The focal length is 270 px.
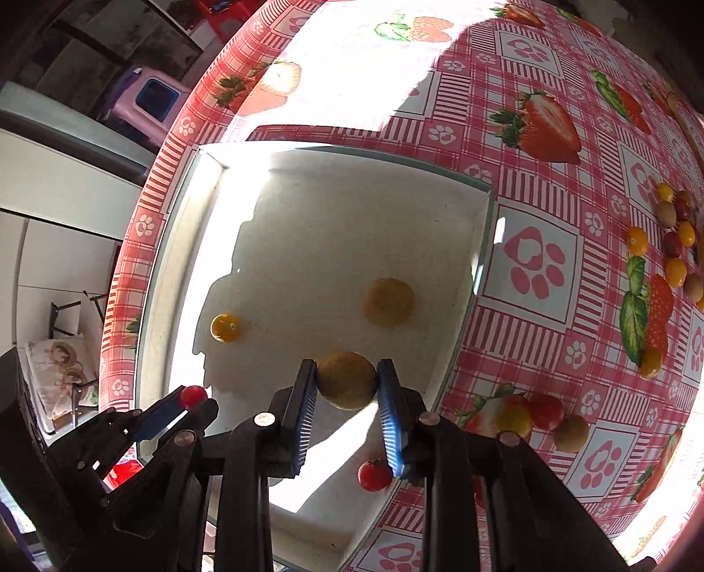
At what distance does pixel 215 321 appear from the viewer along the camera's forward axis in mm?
166

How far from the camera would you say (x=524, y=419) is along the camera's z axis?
0.396 ft

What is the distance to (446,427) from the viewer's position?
0.07m

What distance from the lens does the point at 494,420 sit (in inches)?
5.43

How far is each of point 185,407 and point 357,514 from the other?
0.15 meters

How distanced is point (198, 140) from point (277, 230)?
0.13 metres

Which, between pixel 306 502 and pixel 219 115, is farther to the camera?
pixel 219 115

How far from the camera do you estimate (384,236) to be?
0.16 metres

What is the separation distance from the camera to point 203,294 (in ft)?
0.63

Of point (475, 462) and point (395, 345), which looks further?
point (395, 345)

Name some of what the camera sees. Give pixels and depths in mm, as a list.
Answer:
- strawberry tablecloth (528, 185): 139 mm
- larger yellow-orange fruit (388, 302): 137 mm
- round yellow fruit (346, 379): 104 mm
- small yellow tomato (225, 328): 165 mm

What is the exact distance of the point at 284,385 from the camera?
0.556 feet

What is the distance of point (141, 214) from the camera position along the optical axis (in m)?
0.17

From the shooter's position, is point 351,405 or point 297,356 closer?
point 351,405

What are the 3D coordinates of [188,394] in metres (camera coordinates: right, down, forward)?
(-0.114, 0.069, 0.165)

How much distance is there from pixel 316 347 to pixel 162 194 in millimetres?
181

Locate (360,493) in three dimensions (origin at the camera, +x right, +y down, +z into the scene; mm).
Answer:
(10, 134, 153)

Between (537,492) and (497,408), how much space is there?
106mm
